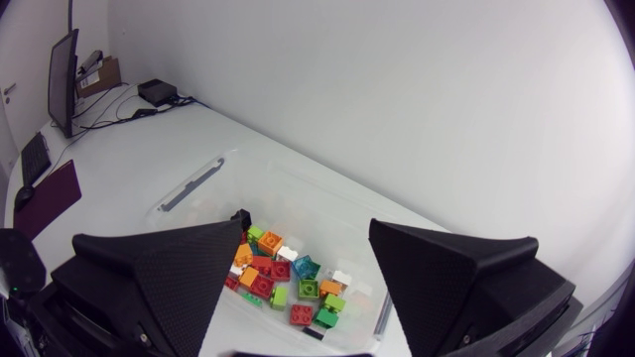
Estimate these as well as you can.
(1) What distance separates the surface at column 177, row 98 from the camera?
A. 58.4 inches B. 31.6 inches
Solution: B.
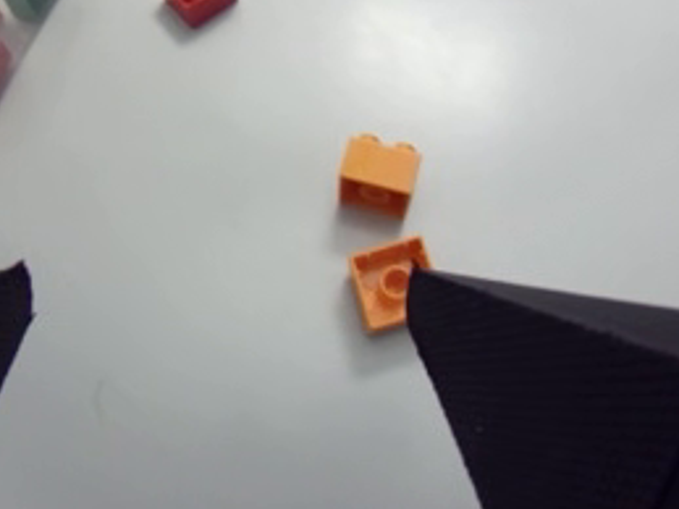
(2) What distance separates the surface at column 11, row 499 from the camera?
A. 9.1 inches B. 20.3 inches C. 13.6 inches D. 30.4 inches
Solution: A.
